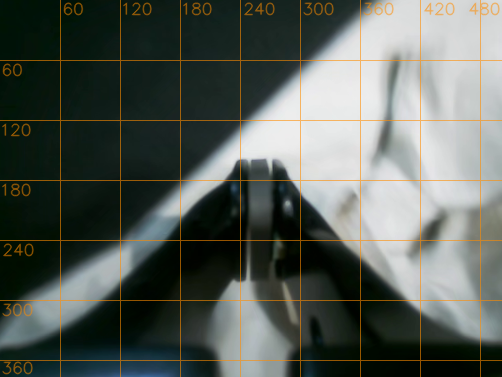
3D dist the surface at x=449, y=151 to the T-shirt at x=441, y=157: 0.7 cm
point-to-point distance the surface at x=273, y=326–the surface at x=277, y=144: 9.2 cm
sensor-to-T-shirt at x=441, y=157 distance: 15.3 cm
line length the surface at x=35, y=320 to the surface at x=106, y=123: 9.1 cm
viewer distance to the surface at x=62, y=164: 12.2 cm
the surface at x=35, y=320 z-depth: 12.5 cm
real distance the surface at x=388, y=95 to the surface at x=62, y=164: 16.0 cm
